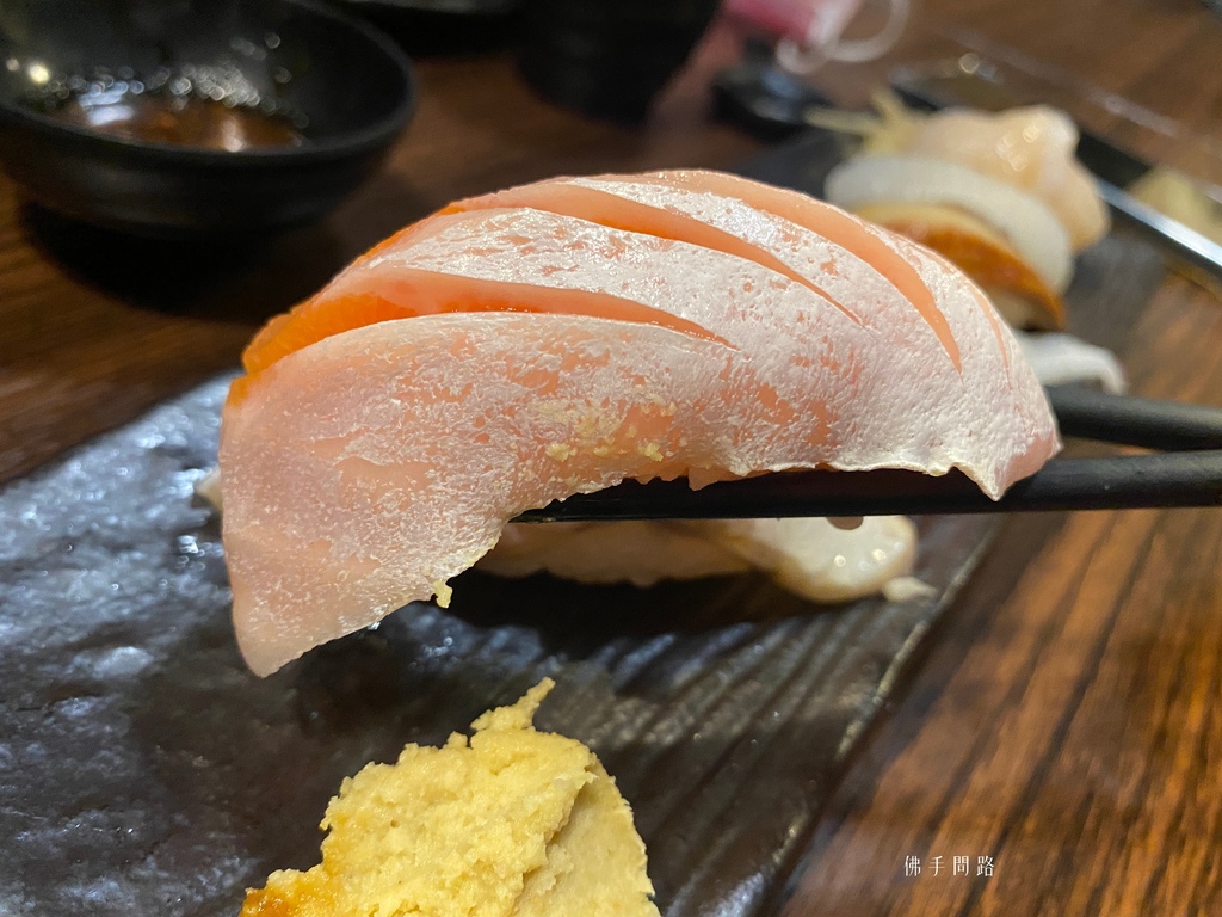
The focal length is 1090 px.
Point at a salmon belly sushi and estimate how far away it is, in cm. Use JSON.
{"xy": [593, 386], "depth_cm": 9.0}
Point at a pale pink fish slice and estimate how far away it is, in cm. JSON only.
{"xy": [777, 337], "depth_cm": 9.4}
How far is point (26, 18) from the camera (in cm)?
13.3
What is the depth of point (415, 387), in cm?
8.9
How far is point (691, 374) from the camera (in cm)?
9.1
